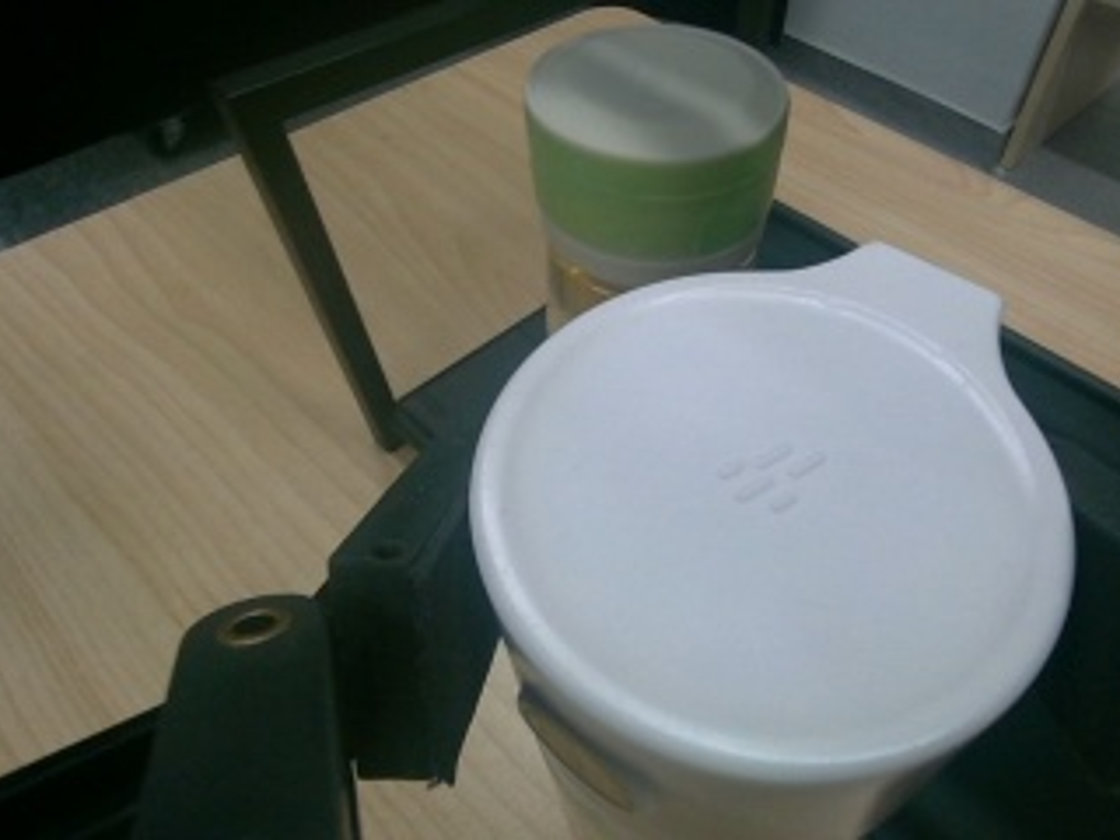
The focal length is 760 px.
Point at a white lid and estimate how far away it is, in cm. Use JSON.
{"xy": [771, 502], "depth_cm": 7.8}
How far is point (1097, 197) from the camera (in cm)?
153.7
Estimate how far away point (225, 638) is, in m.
0.07
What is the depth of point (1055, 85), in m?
1.52
